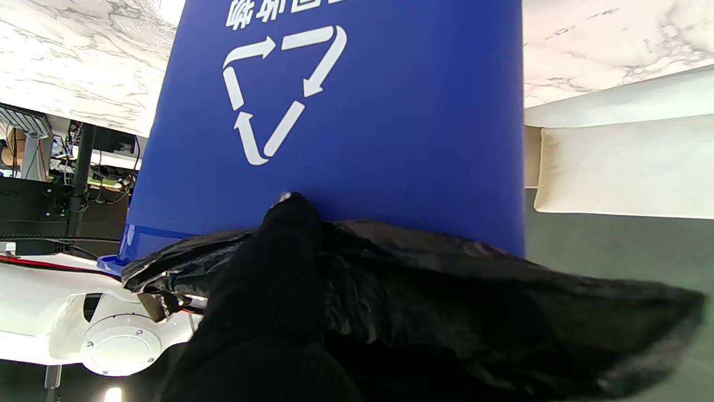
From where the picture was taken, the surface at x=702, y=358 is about 35.5 cm away.
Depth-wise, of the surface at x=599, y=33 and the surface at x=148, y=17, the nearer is the surface at x=599, y=33.
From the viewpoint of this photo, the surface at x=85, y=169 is 95.9 cm away.
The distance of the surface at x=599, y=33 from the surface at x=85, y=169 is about 127.2 cm.
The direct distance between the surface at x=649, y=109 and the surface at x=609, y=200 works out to 13.3 cm.
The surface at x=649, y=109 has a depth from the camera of 41.7 cm.
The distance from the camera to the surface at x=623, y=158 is 44.9 cm.
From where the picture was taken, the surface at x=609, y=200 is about 45.1 cm away.
